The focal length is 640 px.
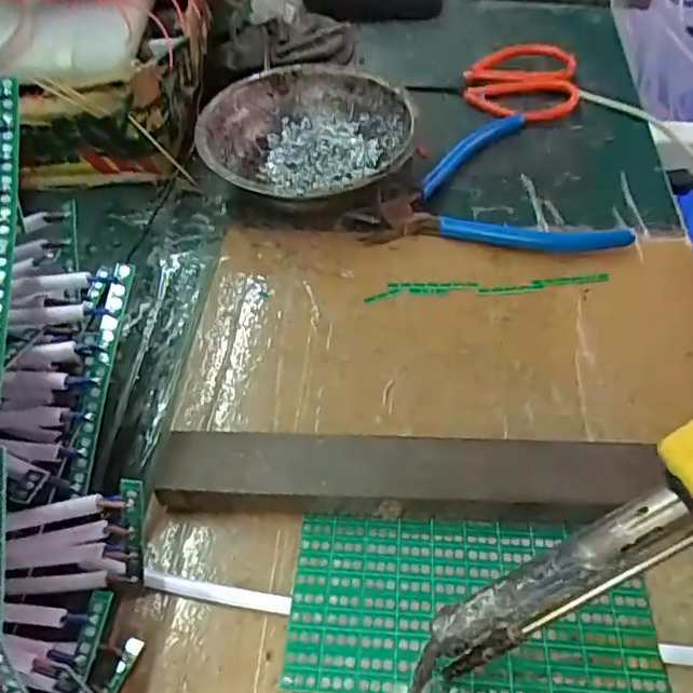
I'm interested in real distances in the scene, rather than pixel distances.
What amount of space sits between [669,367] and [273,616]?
213 mm

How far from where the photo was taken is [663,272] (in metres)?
0.339

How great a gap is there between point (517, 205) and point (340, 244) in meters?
0.109

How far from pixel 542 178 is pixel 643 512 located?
0.268 m

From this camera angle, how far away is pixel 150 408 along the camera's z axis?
0.996 feet

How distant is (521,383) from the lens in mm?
299

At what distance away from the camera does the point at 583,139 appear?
0.421m

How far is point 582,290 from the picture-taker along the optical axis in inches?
13.16

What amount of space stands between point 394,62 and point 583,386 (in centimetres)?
30.7

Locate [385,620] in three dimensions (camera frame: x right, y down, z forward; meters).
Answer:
(0.014, 0.099, 0.231)

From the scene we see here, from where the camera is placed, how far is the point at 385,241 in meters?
0.359

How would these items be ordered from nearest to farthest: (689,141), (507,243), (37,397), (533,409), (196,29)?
1. (37,397)
2. (533,409)
3. (507,243)
4. (196,29)
5. (689,141)

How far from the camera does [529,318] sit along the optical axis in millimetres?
324

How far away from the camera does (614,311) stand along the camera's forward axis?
0.325 meters

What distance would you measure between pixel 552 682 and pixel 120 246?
1.004 ft

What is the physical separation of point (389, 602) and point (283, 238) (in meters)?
0.210

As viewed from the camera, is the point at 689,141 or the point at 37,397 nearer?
the point at 37,397

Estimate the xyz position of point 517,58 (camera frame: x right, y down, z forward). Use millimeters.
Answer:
(122, -206, 459)

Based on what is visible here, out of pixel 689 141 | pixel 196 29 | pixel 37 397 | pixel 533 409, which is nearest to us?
pixel 37 397

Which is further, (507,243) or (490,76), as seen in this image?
(490,76)

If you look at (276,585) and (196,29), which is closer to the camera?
(276,585)

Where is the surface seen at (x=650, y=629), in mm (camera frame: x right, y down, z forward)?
(108, 100, 227)

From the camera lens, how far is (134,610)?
0.792 ft
